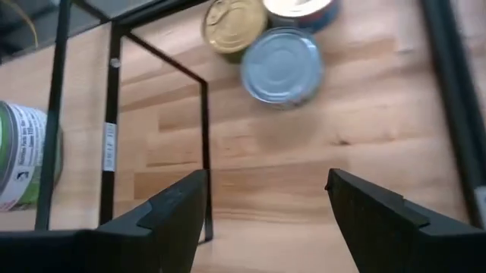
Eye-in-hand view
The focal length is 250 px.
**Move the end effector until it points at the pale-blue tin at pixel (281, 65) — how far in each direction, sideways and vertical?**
Right: 0.9 in / up: 1.4 in

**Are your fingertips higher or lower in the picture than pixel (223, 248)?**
Higher

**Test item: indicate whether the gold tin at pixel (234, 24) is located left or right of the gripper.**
Left

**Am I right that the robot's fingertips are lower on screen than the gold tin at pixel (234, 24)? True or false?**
True

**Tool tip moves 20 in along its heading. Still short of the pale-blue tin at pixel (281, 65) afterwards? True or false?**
False

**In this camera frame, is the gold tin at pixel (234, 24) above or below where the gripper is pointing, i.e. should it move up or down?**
Up

